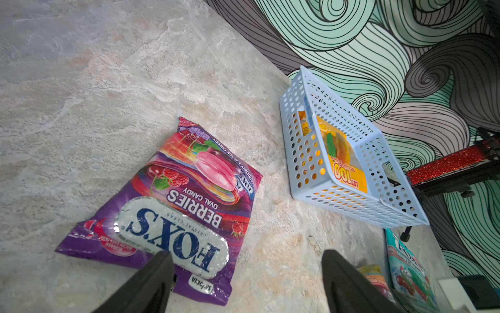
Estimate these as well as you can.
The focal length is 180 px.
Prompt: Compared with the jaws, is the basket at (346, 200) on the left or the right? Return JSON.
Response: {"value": "right"}

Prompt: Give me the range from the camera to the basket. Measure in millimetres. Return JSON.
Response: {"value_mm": 288}

